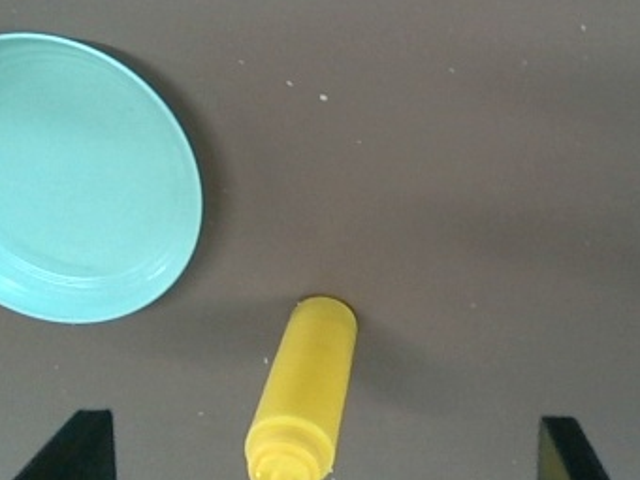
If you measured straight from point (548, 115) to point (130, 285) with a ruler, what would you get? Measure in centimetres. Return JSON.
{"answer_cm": 30.1}

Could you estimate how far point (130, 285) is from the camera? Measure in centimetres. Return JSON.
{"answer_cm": 51.7}

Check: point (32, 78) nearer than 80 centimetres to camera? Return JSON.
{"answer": true}

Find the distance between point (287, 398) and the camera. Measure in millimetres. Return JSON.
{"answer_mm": 413}

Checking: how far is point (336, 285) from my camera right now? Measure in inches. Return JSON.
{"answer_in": 20.1}

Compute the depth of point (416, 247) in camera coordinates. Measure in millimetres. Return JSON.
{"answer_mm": 488}

